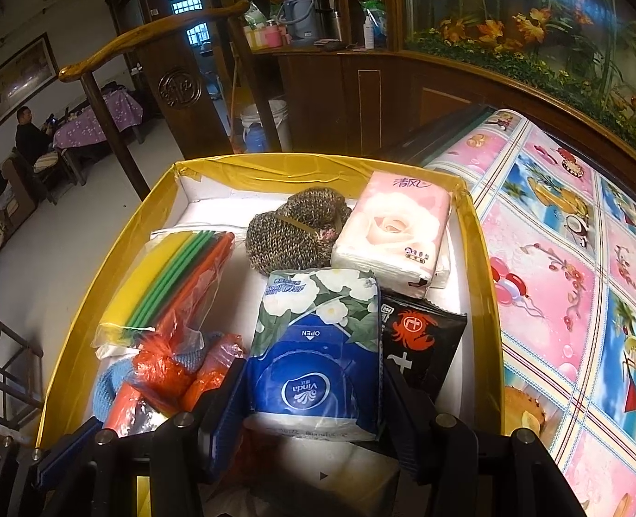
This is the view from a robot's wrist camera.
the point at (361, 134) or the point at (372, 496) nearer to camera Between the point at (361, 134) and the point at (372, 496), the one more in the foreground is the point at (372, 496).
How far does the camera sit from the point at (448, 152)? The camera is separated from the point at (448, 152) by 0.282 m.
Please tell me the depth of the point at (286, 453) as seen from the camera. The z-distance from the camera to the point at (286, 453) is 0.108 m.
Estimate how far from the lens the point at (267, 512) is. The distance between the lens and the point at (267, 512) is 0.091 m.
